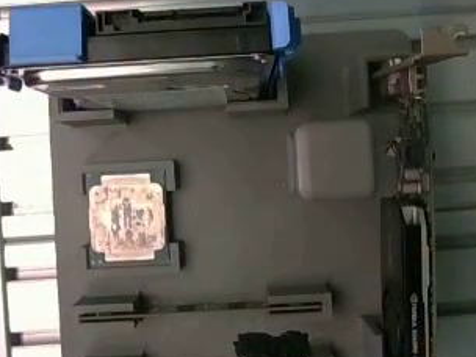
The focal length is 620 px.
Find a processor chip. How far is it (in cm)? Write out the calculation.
Location: (127, 207)
Edge pixels: (125, 174), (129, 260)
Apparent size = sqrt((129 - 125)**2 + (260 - 174)**2) = 86 px
Physical size ~ 4.9 cm
Distance from the camera = focal length * physical size / apparent size = 620 * 4.9 / 86 = 35.3 cm
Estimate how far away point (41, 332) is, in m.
0.38
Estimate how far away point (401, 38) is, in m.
0.37
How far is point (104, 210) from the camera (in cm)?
35.2
